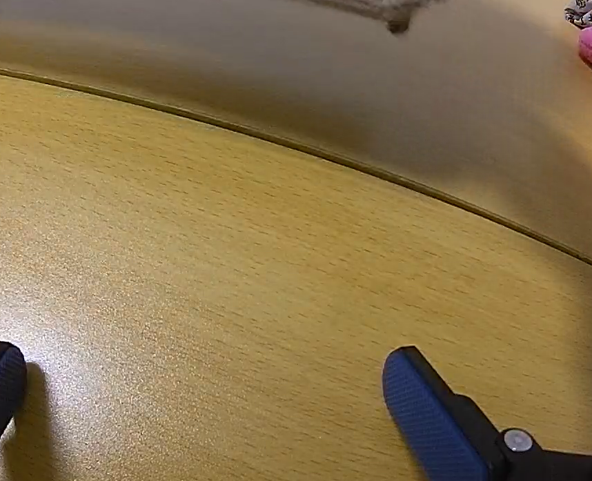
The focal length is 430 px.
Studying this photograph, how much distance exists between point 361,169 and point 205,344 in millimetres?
85

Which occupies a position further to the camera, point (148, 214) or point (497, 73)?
point (497, 73)

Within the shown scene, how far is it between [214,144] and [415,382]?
102mm

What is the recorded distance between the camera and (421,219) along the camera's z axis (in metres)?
0.14

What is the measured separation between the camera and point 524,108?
203 mm

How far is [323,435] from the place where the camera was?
0.10 meters

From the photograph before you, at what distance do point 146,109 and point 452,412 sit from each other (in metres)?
0.14

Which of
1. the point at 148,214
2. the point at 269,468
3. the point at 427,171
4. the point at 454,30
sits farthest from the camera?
the point at 454,30

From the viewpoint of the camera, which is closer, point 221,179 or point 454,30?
point 221,179

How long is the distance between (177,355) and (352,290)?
0.174 ft

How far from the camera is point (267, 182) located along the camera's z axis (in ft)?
0.46

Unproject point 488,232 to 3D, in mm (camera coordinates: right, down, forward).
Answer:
(73, -2, 147)

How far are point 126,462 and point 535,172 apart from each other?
0.19m

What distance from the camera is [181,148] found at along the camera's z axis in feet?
0.47

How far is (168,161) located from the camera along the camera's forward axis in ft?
0.45

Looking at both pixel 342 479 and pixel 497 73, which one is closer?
pixel 342 479

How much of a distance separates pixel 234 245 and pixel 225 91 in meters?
0.07

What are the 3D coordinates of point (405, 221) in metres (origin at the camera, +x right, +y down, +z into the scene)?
(0.038, -0.006, 0.142)

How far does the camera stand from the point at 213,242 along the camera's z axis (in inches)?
4.88

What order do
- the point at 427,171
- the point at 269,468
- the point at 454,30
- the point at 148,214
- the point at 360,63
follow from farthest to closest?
the point at 454,30, the point at 360,63, the point at 427,171, the point at 148,214, the point at 269,468

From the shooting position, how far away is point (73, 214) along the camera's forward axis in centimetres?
12.0

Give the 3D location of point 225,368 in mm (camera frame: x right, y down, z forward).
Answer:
(-17, 33, 104)

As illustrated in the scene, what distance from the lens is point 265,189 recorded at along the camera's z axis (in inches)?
5.45
